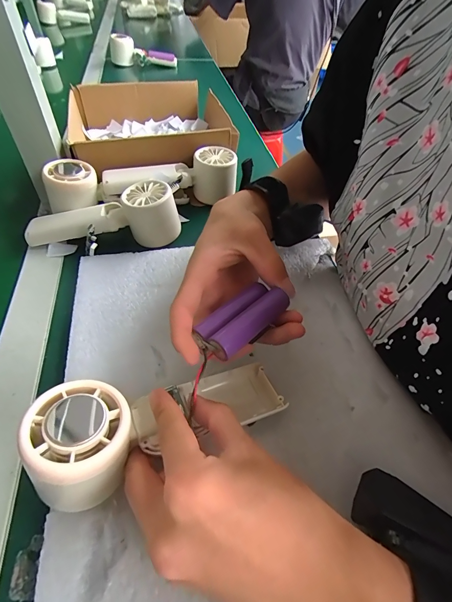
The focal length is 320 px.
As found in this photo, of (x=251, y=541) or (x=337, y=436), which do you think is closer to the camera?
(x=251, y=541)

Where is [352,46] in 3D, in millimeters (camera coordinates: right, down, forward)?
(98, -198, 251)

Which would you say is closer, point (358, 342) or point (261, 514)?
point (261, 514)

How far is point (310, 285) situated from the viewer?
1.087 feet

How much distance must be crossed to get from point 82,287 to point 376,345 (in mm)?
270

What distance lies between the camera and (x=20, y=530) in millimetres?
199

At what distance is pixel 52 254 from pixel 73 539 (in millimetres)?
273

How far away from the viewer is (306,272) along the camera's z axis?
0.346m

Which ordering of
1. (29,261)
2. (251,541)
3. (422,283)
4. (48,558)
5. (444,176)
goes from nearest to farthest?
(251,541) < (48,558) < (444,176) < (422,283) < (29,261)

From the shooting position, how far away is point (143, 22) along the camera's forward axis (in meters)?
1.372

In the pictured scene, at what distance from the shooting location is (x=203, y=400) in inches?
8.01

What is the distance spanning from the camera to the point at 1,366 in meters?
0.268

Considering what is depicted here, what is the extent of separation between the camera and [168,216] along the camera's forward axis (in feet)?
1.141

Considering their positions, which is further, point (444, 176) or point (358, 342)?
point (358, 342)

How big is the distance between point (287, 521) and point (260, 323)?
0.363 feet

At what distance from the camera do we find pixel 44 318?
0.997 ft

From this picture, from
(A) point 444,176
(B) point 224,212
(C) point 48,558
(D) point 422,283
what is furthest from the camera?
(B) point 224,212

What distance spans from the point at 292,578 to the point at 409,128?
273 millimetres

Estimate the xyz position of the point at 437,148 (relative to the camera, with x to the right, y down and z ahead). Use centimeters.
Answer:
(13.7, -9.9, 21.0)

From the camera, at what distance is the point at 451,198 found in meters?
0.202

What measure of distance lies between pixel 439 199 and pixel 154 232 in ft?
0.834

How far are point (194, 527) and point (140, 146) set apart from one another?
399 millimetres

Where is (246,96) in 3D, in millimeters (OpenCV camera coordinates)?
(73, -736, 1168)
